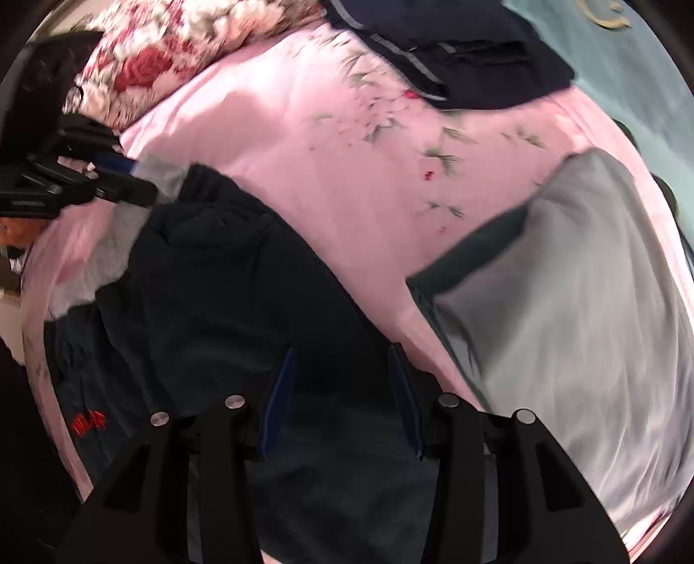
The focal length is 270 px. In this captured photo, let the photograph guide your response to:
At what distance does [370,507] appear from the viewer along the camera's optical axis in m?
0.12

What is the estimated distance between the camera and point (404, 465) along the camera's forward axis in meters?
0.12

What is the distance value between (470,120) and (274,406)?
23.5 centimetres

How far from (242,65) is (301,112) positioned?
142 mm

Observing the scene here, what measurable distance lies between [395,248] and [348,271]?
0.03 m

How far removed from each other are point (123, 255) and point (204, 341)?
9.8 centimetres

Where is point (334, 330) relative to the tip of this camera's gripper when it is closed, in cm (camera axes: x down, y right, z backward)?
(-1.2, -0.6, -0.5)

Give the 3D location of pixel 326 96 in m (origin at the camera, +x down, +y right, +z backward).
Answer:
(-0.159, -0.014, -0.187)

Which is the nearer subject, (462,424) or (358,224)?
(462,424)

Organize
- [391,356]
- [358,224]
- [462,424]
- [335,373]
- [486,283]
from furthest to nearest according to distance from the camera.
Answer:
[358,224] > [335,373] > [391,356] > [486,283] > [462,424]

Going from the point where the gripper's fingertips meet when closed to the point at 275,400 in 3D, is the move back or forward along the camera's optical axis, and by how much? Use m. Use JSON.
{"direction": "back", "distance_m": 0.044}

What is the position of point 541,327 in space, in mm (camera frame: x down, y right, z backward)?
(18, 79, -83)

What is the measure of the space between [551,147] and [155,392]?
0.36 metres

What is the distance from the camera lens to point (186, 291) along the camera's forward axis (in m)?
0.14

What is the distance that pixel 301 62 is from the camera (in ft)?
0.66

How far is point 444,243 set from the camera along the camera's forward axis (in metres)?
0.15

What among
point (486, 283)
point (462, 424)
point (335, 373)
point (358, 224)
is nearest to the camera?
point (462, 424)

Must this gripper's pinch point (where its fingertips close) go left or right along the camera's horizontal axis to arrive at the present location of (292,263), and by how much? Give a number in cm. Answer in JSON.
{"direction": "left", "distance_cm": 2.8}

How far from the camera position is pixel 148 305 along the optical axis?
0.15 meters

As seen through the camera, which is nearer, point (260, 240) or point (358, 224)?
point (260, 240)

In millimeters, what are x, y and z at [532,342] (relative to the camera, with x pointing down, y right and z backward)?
(24, 77, -86)

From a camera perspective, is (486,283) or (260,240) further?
(260,240)

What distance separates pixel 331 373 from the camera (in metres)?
0.13

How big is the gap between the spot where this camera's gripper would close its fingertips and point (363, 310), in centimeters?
3.1

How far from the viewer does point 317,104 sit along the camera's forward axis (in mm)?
186

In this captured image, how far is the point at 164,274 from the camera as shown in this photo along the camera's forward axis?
0.14 m

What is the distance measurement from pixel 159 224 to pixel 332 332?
12.9 centimetres
